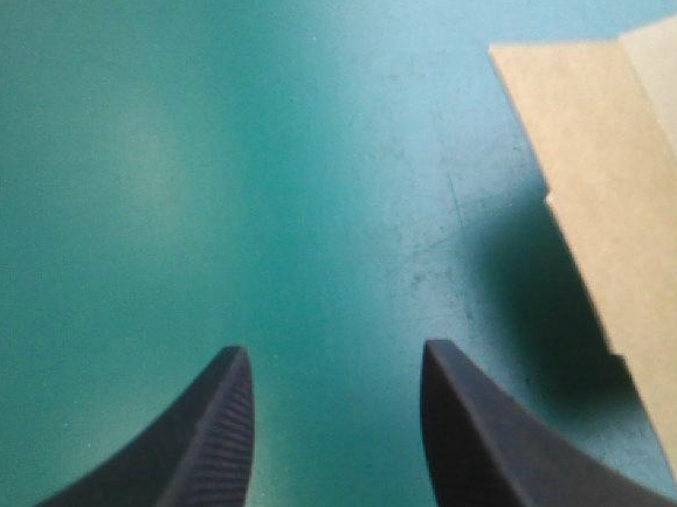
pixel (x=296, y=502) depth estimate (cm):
31.4
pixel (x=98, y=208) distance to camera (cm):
37.5
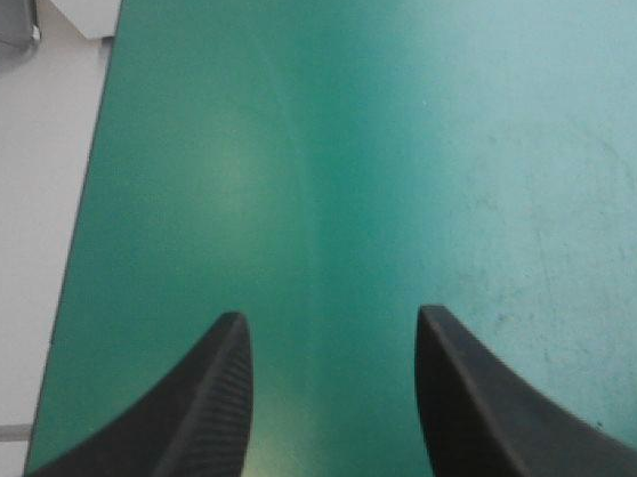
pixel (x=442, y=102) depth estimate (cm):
43.0
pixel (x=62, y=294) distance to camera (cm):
44.6
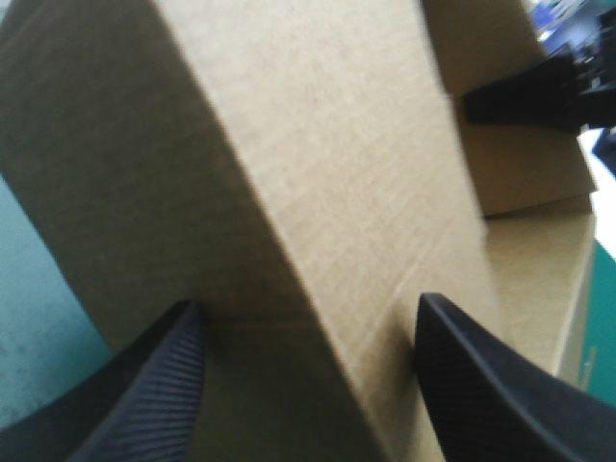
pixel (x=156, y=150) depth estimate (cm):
10.0
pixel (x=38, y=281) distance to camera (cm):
34.2
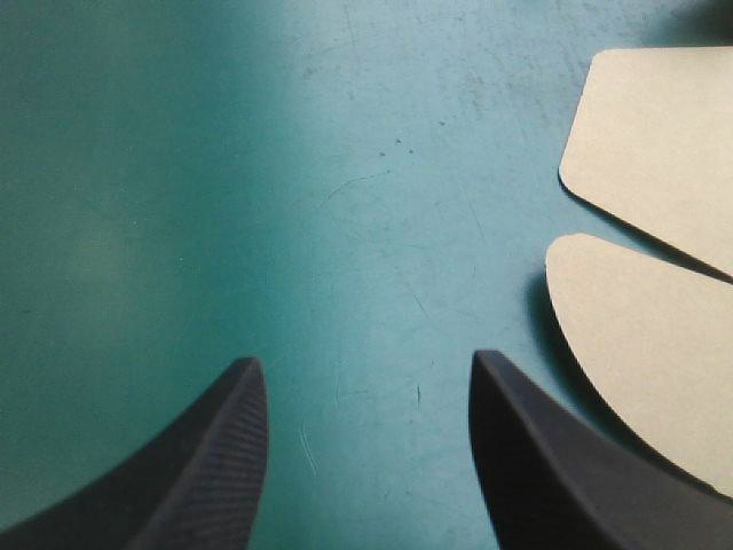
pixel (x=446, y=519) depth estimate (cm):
23.4
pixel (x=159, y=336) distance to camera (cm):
27.1
